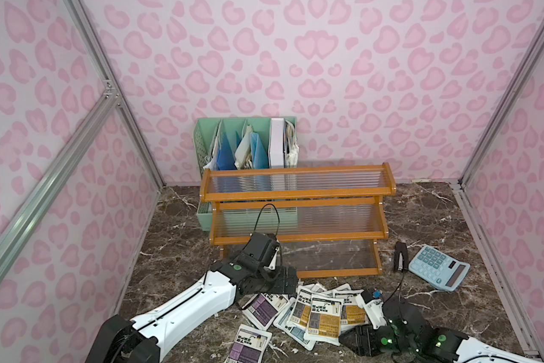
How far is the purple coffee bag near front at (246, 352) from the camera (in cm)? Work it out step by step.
Edges: (231, 345), (262, 358)
Real size ≈ 8.9 cm
Size in pixels = √((262 - 231)² + (358 - 345)²) = 34 px
Focal length ≈ 320 px
Distance = focal length × real size / size in pixels = 320 × 8.9 / 34 = 83.8 cm
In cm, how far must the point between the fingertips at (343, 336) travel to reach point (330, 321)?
5.2
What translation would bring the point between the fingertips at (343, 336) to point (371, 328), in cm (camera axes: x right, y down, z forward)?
5.2, -4.9, -7.7
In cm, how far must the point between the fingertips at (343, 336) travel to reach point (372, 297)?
13.5
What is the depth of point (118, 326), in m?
0.445
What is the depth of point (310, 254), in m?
1.031
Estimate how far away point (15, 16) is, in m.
0.651
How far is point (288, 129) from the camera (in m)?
1.029
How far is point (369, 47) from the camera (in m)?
0.901
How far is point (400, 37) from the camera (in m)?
0.881
